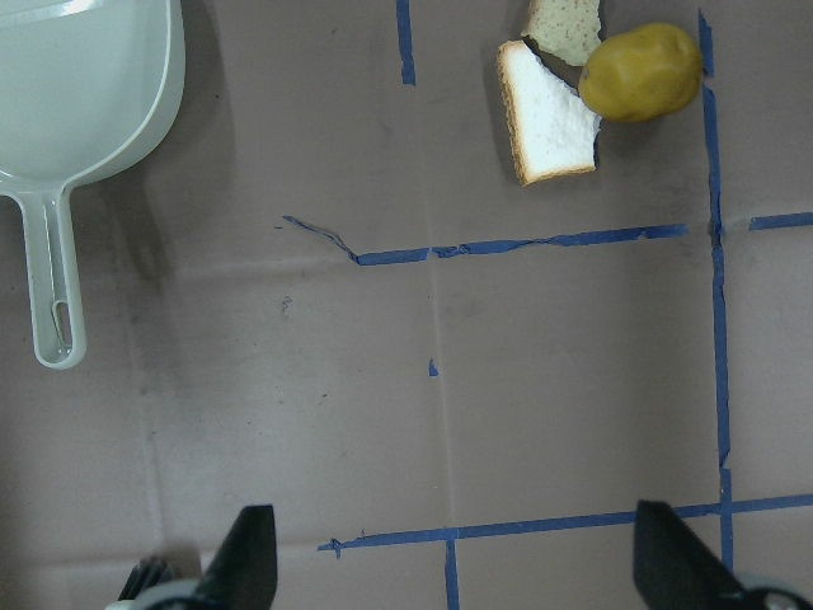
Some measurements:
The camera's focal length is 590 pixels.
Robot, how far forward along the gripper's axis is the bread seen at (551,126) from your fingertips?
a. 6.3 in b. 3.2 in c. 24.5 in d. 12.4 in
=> d. 12.4 in
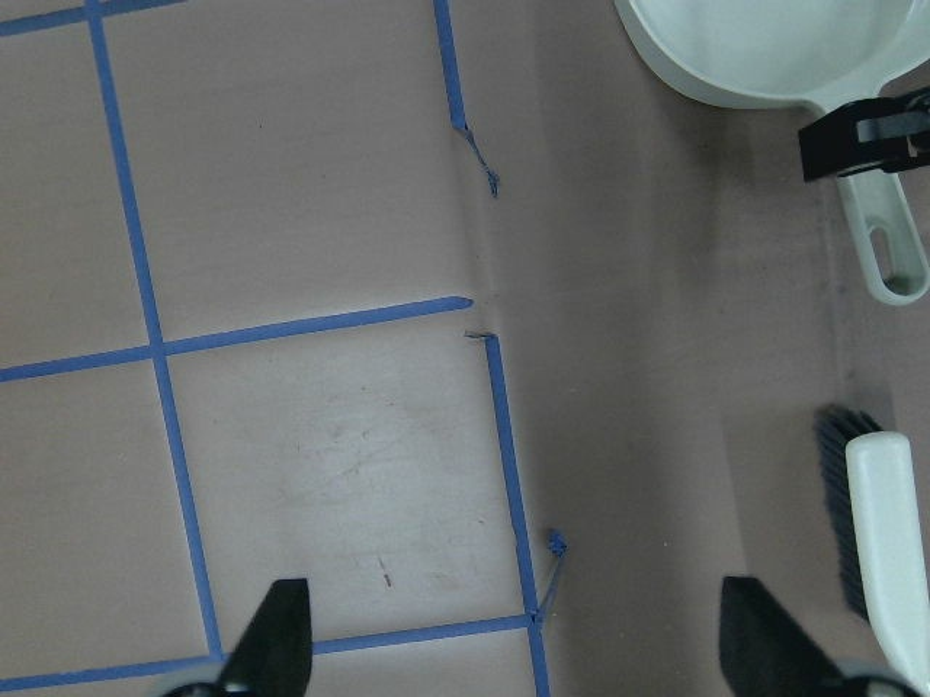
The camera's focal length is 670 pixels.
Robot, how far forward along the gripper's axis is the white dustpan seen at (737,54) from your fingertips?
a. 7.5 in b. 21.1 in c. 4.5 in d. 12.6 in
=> d. 12.6 in
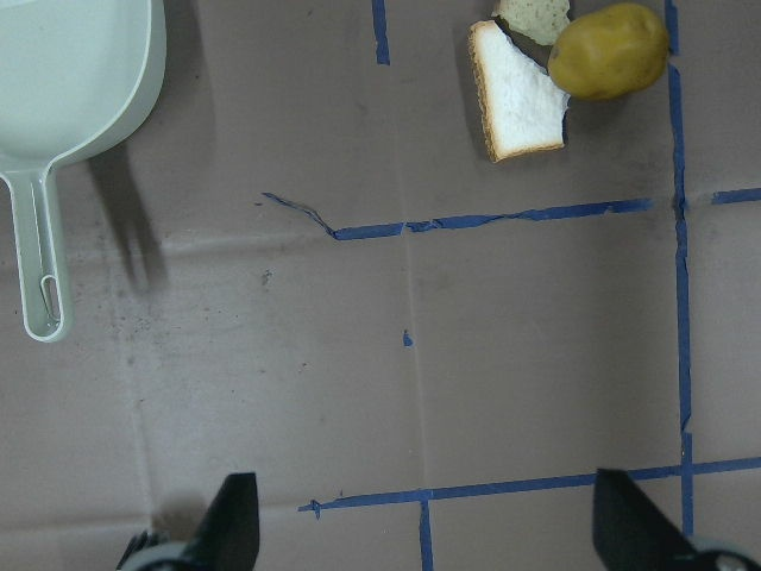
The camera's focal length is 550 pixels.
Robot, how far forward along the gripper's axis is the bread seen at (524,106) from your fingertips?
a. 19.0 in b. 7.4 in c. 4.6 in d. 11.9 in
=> d. 11.9 in
